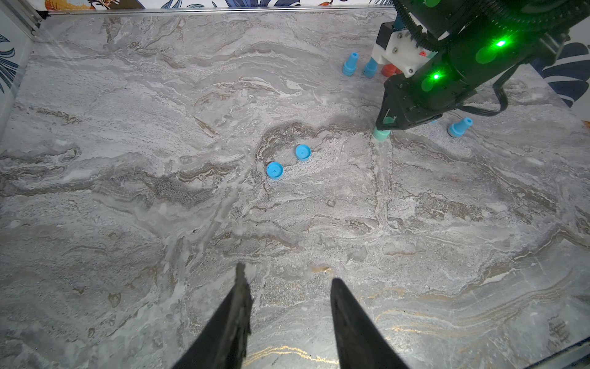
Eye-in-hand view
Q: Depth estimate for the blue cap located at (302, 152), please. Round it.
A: Depth: 35cm.
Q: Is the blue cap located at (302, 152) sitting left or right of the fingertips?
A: Confirmed: right.
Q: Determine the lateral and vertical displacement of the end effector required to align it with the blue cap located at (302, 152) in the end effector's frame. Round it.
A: Move the gripper 2cm right and 4cm down.
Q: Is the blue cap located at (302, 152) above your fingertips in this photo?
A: Yes.
